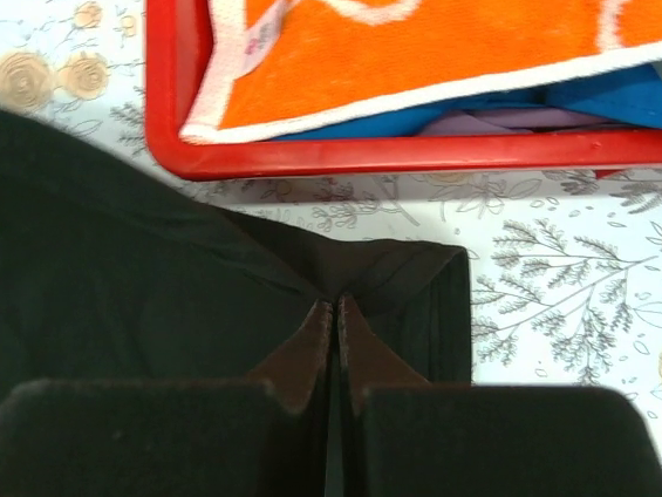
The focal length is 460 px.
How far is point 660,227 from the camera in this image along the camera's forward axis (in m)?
0.252

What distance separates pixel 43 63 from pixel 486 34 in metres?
0.265

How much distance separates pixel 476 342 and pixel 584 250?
0.080 meters

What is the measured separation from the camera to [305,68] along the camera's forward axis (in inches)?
7.40

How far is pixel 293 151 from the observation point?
190mm

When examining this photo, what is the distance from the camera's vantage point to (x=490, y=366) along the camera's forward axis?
0.842 feet

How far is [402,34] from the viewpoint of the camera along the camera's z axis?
17.7 centimetres

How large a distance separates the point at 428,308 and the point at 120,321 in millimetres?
178

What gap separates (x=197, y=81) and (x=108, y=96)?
0.325 ft

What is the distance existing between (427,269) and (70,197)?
20.4 cm

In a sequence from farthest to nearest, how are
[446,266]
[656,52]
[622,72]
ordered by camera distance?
[446,266], [622,72], [656,52]

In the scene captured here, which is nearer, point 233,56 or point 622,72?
point 622,72

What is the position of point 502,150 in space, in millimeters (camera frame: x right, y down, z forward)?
(69, -39, 183)

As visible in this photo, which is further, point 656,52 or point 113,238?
point 113,238

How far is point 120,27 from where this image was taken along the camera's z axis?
28.2 centimetres

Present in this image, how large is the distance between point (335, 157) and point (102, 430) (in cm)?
16.5

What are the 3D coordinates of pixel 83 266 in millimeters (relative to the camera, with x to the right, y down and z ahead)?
(-146, 11, 273)

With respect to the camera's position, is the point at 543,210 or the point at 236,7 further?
the point at 543,210

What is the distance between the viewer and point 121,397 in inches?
1.34

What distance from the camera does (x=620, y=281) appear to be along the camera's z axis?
25.2cm

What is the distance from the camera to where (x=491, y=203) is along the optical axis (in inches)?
10.23

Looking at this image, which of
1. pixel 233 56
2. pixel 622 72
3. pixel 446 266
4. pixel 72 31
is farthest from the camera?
pixel 72 31

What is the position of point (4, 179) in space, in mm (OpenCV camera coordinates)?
(-193, -41, 273)
